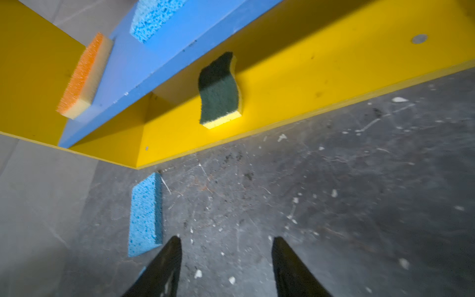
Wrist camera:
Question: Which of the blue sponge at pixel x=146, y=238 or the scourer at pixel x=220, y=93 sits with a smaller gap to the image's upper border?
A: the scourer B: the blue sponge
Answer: A

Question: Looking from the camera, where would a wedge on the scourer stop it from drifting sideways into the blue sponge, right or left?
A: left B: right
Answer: A

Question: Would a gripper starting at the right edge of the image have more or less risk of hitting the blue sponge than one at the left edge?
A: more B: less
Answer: B

